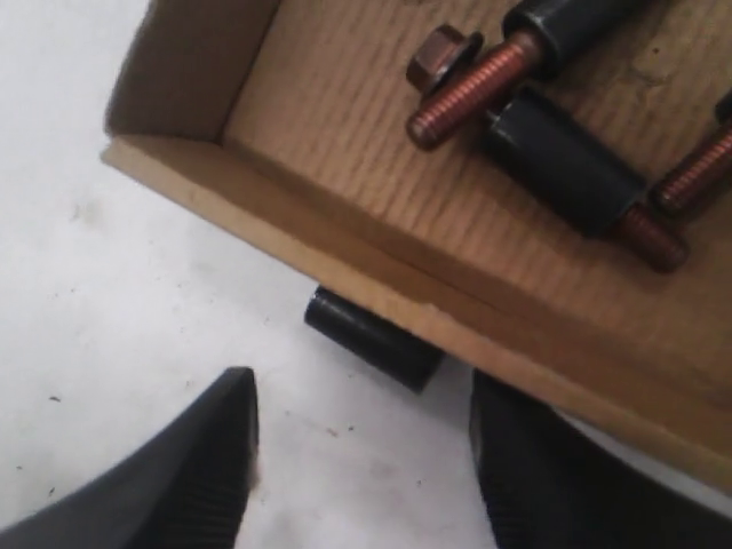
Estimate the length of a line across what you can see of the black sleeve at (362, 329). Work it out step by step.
Actual size: about 3.4 cm
Endpoints: (311, 297), (433, 374)
Size in the image = sqrt((433 - 311)^2 + (374 - 297)^2) = 144 px
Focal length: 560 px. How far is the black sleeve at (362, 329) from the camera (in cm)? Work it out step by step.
Distance from the camera = focal length * actual size / size in the image = 560 * 3.4 / 144 = 13.2 cm
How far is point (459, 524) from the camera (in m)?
0.14
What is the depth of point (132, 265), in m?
0.16
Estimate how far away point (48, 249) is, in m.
0.16
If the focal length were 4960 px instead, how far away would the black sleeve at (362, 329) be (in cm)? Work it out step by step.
Distance from the camera = focal length * actual size / size in the image = 4960 * 3.4 / 144 = 117.1 cm
